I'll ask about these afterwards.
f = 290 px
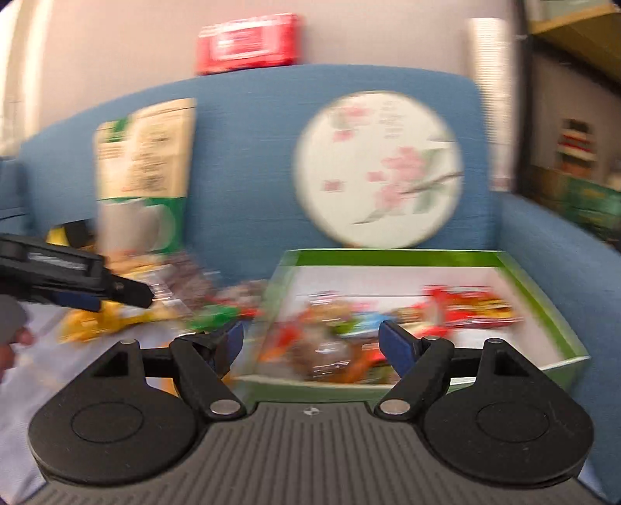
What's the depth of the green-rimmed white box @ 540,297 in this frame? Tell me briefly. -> Looks like 230 mm.
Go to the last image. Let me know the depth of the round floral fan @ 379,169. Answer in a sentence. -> I'd estimate 344 mm.
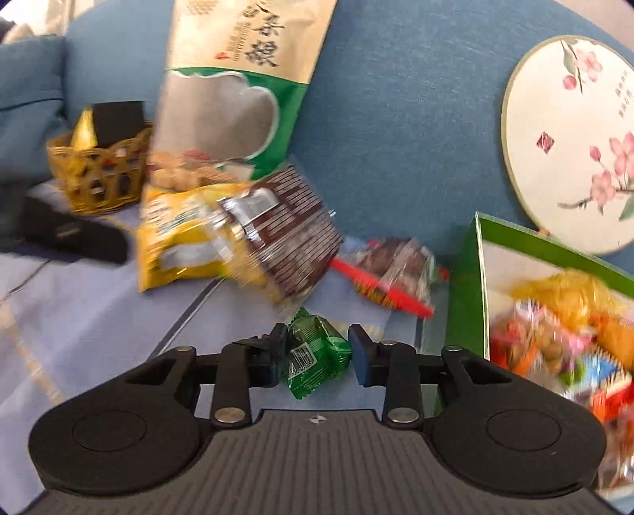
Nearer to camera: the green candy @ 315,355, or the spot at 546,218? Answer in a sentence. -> I'd say the green candy @ 315,355.
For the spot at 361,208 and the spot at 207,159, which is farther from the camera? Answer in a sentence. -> The spot at 361,208 is further away.
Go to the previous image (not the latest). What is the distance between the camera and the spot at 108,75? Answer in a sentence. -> Its depth is about 427 mm.
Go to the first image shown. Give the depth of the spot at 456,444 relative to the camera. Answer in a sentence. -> The spot at 456,444 sits about 41 mm away.
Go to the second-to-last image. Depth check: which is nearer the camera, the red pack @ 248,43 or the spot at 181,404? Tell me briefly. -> The spot at 181,404, it seems.
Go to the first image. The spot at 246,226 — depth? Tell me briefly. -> Maybe 396 mm.
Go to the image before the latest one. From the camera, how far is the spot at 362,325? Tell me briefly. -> 246 mm.
